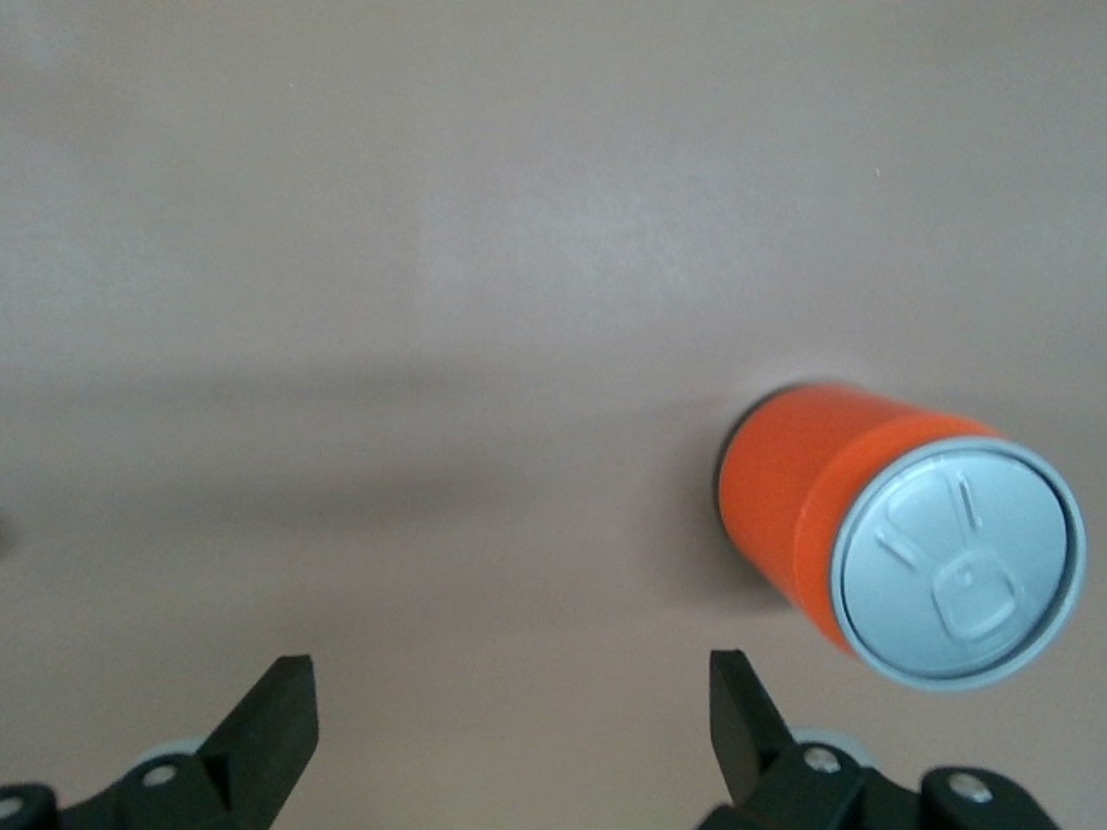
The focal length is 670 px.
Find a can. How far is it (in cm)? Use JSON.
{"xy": [924, 536], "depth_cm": 40.7}
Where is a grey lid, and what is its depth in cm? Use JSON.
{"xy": [959, 549], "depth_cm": 40.9}
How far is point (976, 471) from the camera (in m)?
0.40
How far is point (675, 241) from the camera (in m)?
0.57
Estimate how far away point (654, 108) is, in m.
0.55
